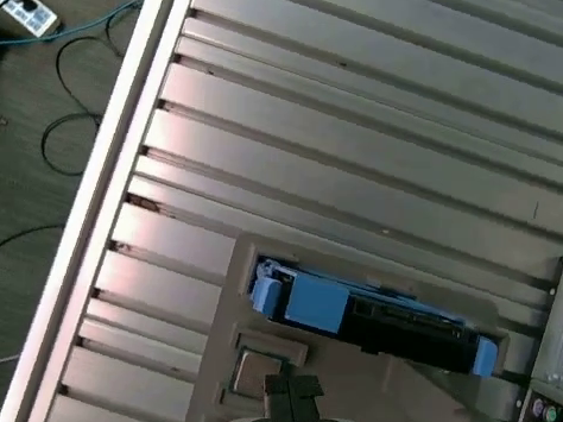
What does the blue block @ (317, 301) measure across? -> I'd say 0.026 m.
